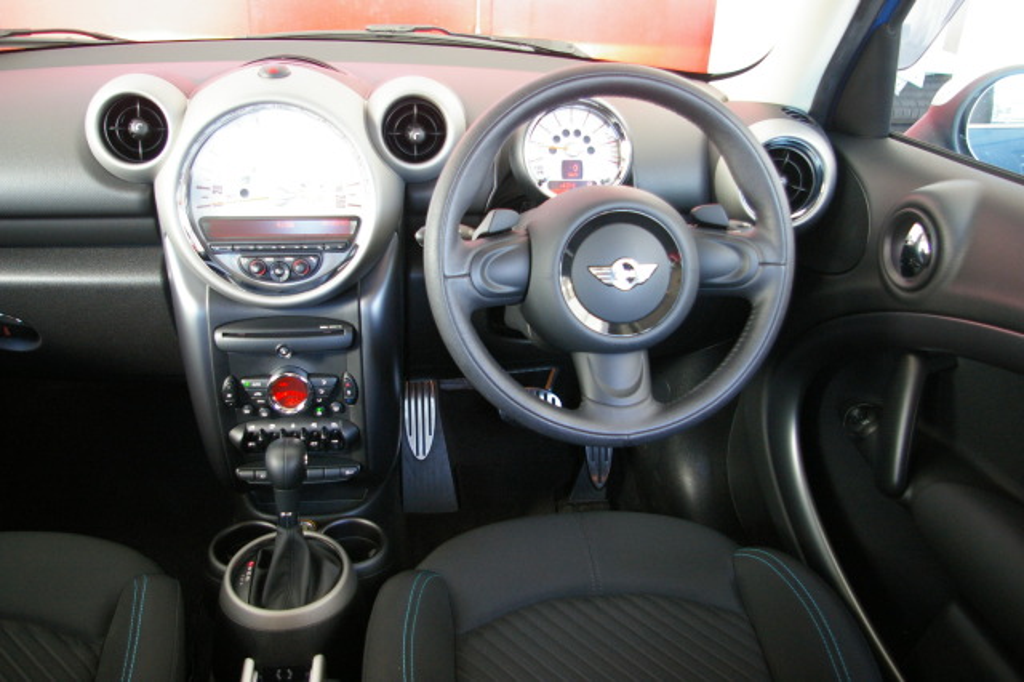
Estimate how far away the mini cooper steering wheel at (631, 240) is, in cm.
84.9
